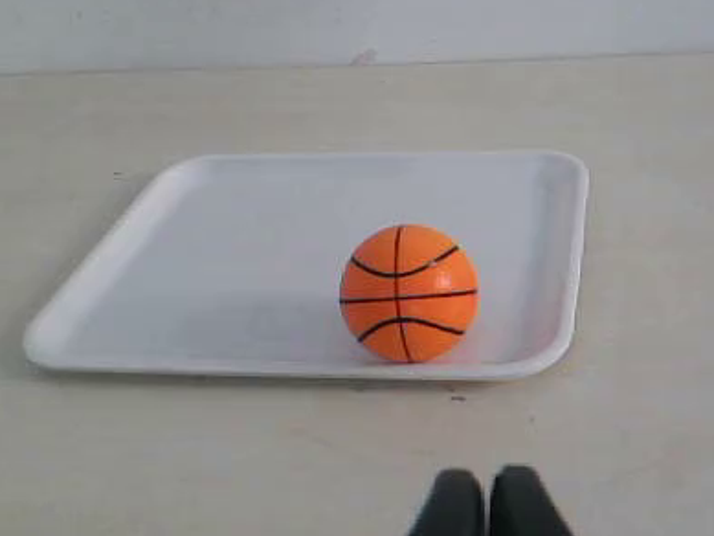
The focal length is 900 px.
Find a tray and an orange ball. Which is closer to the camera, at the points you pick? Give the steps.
Tray: at (200, 257), depth: about 49.2 cm
Orange ball: at (406, 296), depth: about 37.1 cm
Depths: 37.1 < 49.2
Closer: orange ball
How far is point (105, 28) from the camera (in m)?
0.709
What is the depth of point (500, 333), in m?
0.416
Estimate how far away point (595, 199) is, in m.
0.502
